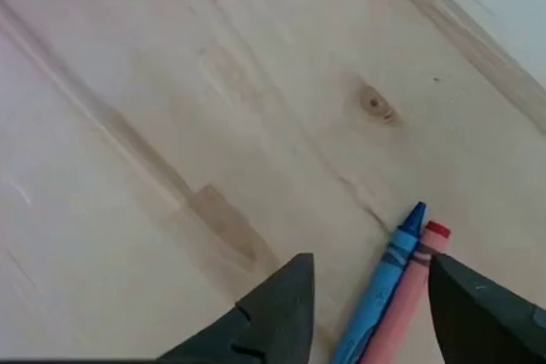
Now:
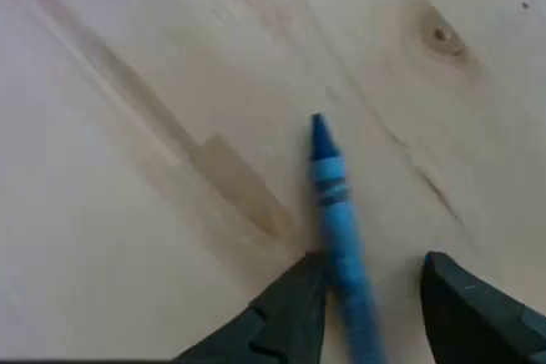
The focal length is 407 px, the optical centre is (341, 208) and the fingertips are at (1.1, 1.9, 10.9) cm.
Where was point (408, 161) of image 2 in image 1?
[352, 196]
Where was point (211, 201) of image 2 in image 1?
[204, 236]
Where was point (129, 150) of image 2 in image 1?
[142, 198]
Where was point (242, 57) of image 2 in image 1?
[227, 127]
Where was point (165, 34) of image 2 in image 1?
[167, 108]
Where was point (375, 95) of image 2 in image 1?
[326, 149]
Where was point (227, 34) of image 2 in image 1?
[216, 110]
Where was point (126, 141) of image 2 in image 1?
[141, 192]
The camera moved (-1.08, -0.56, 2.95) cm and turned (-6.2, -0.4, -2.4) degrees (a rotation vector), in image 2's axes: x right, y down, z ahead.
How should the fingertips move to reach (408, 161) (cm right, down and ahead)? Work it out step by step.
Match in image 1: (352, 196)
Lens distortion: small
With the camera's turn undone = (352, 196) rotated by (6.2, 0.4, 2.4) degrees = (356, 152)
Parallax in x = 356 - 408 = -52 px
Pixels from centre = 356 - 341 = 15 px
Depth = (focal length * move right - pixels from centre * move ahead) / parallax = (407 * (-1.08) - 15 * 2.95) / (-52) = (-439.56 - 44.25) / (-52) = -483.81 / (-52) = 9.3 cm
Right of the camera = (x - centre x) * depth / focal length = (408 - 341) * 9.3 / 407 = 1.5 cm
Down from the camera = (y - centre y) * depth / focal length = (161 - 208) * 9.3 / 407 = -1.1 cm
Offset = (right, down, depth) - fingertips = (1.5, -1.1, 9.3) - (1.1, 1.9, 10.9) = (0.4, -3.0, -1.6) cm
Between the fingers? no
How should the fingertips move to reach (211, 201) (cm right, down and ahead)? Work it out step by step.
Match in image 1: (204, 236)
Lens distortion: small
With the camera's turn undone = (204, 236) rotated by (6.2, 0.4, 2.4) degrees = (207, 186)
Parallax in y = 186 - 201 = -15 px
Pixels from centre = 186 - 208 = -22 px
Depth = (focal length * move down - pixels from centre * move ahead) / parallax = (407 * (-0.56) - (-22) * 2.95) / (-15) = (-227.92 - (-64.9)) / (-15) = -163.02 / (-15) = 10.9 cm
Right of the camera = (x - centre x) * depth / focal length = (211 - 341) * 10.9 / 407 = -3.5 cm
Down from the camera = (y - centre y) * depth / focal length = (201 - 208) * 10.9 / 407 = -0.2 cm
Offset = (right, down, depth) - fingertips = (-3.5, -0.2, 10.9) - (1.1, 1.9, 10.9) = (-4.6, -2.1, 0.0) cm
Between the fingers? no
